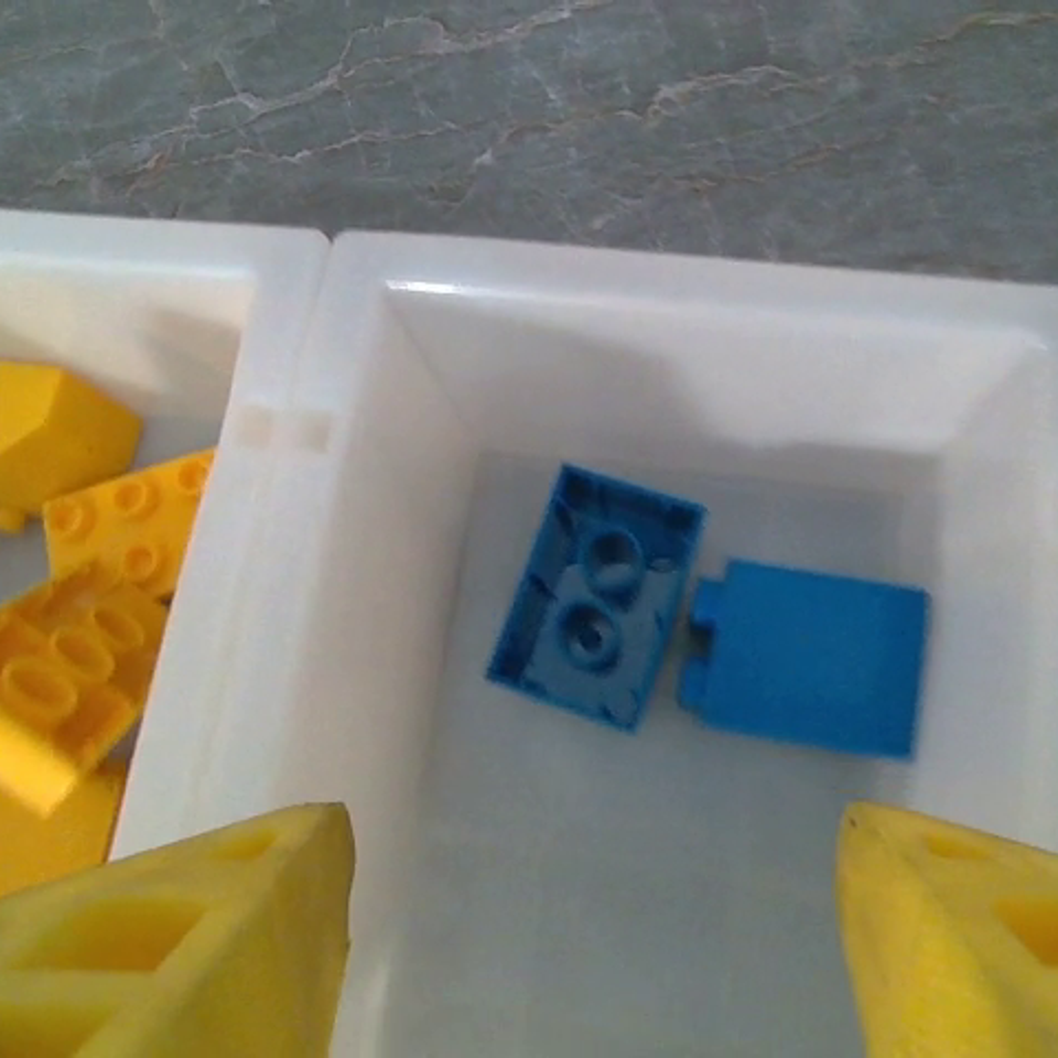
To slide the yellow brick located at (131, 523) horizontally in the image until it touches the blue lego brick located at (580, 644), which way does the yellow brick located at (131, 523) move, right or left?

right

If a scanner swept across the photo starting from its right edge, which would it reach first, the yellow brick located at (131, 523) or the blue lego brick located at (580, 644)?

the blue lego brick

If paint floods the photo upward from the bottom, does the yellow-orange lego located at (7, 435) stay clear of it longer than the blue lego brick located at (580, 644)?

yes

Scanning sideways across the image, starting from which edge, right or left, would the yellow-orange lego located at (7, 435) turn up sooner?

left

